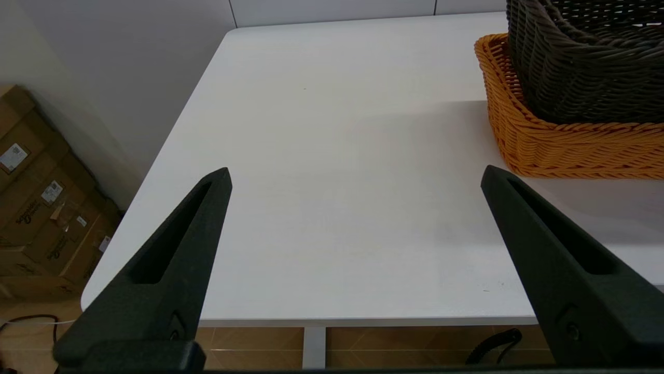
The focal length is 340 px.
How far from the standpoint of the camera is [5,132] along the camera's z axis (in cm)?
78.7

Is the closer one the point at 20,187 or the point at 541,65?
the point at 541,65

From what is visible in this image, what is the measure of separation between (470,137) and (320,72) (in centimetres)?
26.1

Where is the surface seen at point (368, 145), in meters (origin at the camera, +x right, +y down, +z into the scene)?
(0.039, -0.058, 0.418)

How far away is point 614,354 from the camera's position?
0.207ft

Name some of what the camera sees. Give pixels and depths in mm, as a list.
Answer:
- dark basket (585, 68): 264 mm
- orange basket (570, 145): 311 mm

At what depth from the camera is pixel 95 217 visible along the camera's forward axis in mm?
1059

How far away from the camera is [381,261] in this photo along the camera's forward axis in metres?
0.306

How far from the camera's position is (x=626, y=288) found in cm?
7.0

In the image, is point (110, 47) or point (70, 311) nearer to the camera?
point (110, 47)

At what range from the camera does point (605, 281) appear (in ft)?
0.234

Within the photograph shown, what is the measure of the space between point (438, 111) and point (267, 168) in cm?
24.1

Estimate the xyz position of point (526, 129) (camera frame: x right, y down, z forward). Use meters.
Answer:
(0.172, -0.057, 0.303)

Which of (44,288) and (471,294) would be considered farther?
(44,288)

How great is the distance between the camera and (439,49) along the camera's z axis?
57.4 centimetres

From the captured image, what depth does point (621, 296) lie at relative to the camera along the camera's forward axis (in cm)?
6.8

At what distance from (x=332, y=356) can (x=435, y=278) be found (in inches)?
27.45

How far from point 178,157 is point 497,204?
0.403 metres
